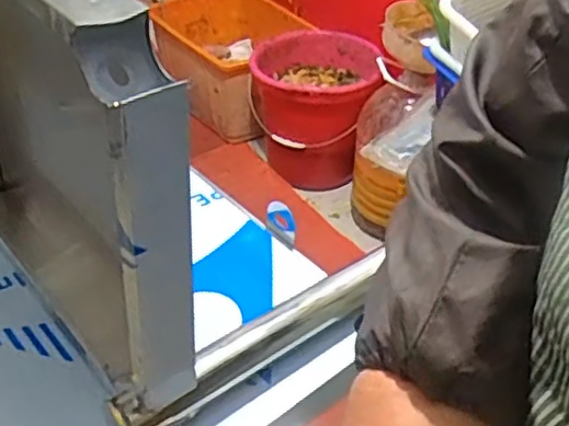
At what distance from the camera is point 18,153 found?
0.701 m

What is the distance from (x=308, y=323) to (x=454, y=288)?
0.756 feet

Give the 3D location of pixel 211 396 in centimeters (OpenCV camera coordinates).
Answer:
(-4.9, 12.6, 47.6)

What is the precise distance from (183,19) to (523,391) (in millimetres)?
2098

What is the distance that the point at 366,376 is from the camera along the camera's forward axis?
329 millimetres

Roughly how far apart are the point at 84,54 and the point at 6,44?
1.000 feet

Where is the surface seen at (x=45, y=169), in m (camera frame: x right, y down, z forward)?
(-0.246, -0.046, 0.723)

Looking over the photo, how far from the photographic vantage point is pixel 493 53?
0.340 metres

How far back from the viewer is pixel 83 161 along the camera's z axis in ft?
2.397

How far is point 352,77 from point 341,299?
145.7 cm

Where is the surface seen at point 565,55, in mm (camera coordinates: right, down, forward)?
(121, -68, 278)

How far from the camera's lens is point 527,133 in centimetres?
29.8

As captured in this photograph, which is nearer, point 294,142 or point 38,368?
point 38,368

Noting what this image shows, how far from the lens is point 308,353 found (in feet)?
1.735

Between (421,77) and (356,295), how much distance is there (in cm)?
105.0

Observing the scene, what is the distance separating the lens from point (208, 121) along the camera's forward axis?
2.058 metres

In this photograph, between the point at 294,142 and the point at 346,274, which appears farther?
the point at 294,142

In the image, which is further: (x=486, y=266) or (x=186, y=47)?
(x=186, y=47)

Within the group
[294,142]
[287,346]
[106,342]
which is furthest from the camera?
[294,142]

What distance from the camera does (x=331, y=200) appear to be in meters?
1.876

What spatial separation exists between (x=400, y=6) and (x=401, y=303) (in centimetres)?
123.5

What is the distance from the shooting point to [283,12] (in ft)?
7.358

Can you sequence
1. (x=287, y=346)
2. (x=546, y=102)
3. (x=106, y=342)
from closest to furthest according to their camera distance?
(x=546, y=102)
(x=287, y=346)
(x=106, y=342)
